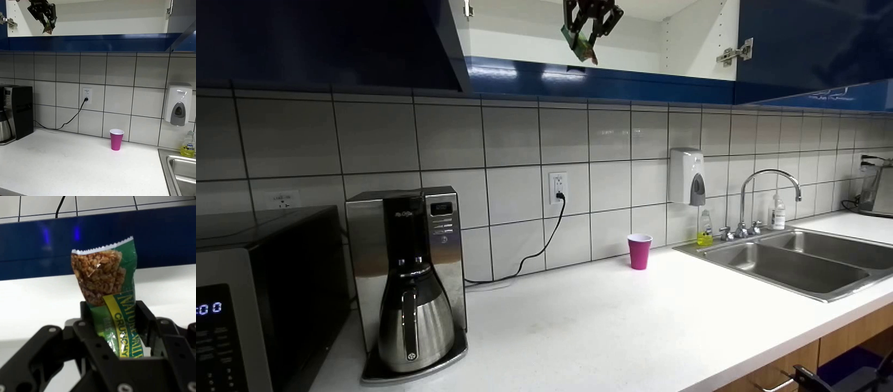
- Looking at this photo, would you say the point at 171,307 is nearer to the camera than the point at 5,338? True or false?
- True.
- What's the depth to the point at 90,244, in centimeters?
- 19.8 centimeters.
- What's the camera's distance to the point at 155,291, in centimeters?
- 23.8 centimeters.
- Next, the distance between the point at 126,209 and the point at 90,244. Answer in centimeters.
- 56.1 centimeters.
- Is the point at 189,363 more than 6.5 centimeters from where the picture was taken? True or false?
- True.
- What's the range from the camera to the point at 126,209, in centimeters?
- 69.4 centimeters.
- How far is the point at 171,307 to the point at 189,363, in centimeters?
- 21.3 centimeters.
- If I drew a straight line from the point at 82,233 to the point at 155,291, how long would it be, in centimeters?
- 10.7 centimeters.
